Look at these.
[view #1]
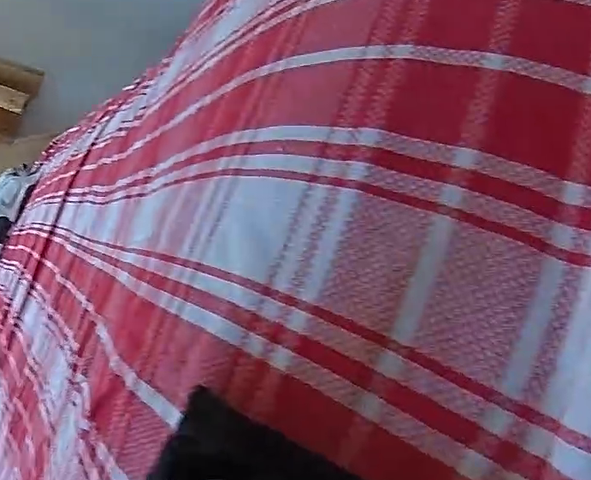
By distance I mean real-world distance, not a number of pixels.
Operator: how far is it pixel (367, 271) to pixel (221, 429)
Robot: 7.5 cm
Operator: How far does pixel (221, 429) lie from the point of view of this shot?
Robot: 17.3 cm
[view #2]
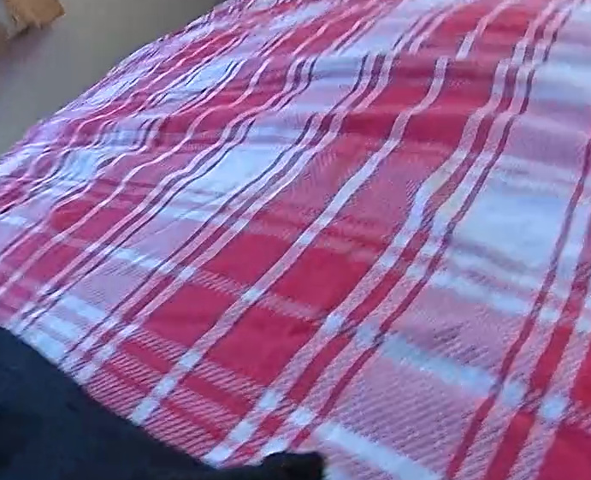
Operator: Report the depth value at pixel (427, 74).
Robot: 32.7 cm
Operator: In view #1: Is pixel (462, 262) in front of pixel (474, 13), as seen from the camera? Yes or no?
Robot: Yes
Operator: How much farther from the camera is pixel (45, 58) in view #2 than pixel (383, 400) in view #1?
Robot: 121.9 cm
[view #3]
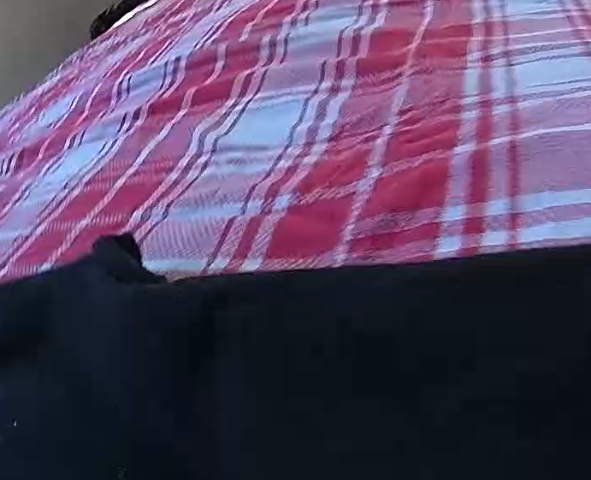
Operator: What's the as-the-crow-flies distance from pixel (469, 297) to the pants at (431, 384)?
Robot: 2.5 cm
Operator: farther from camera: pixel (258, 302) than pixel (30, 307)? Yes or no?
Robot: No
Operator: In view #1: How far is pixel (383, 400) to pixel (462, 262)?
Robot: 5.0 cm
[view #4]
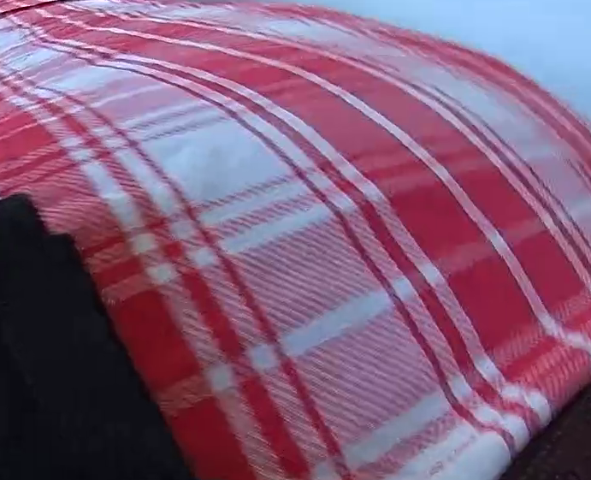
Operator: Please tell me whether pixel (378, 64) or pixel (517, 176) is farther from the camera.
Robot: Pixel (378, 64)
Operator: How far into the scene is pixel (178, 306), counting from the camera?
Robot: 15.1 cm
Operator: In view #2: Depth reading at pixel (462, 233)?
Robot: 20.5 cm
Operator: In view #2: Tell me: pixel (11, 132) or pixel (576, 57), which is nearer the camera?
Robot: Pixel (576, 57)
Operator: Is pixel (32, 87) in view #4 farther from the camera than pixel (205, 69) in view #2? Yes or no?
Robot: No
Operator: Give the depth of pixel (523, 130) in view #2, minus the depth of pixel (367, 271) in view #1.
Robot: 7.1 cm
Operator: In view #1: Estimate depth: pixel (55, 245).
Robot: 77.5 cm
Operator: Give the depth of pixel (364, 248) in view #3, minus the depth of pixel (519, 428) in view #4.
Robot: 2.8 cm
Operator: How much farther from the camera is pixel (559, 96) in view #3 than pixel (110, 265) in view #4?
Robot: 4.0 cm
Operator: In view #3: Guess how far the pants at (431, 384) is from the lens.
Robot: 11.6 cm
